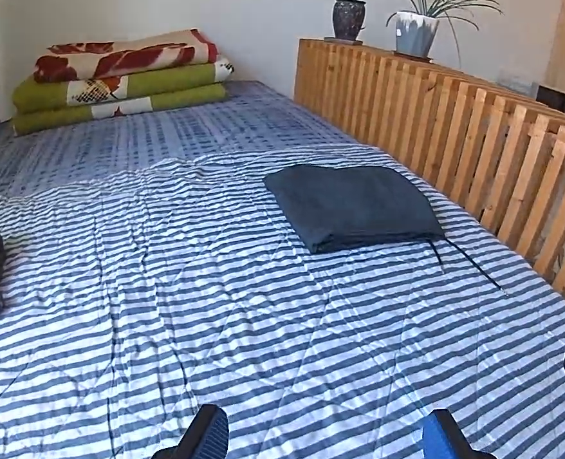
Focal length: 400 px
* **real distance the point at 85,289 to the point at 219,143 (meters):** 0.600
* **farther target (the point at 85,289, the point at 165,145):** point at 165,145
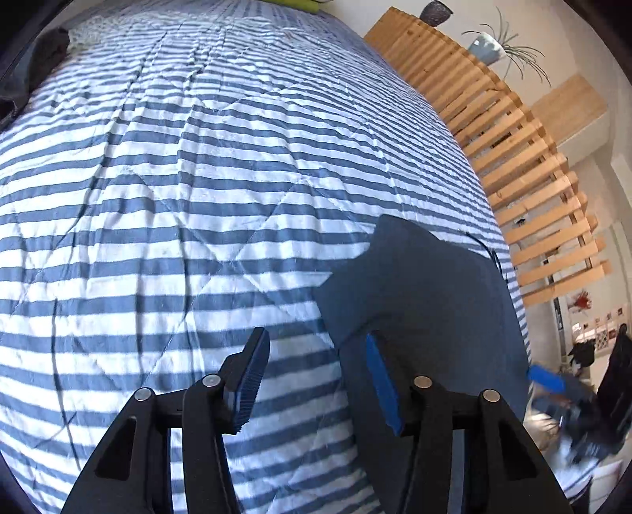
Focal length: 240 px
* **real distance the point at 298,409 to the point at 218,115 (meters):** 0.210
* **farther target (the point at 308,335, the point at 218,115):** point at 218,115
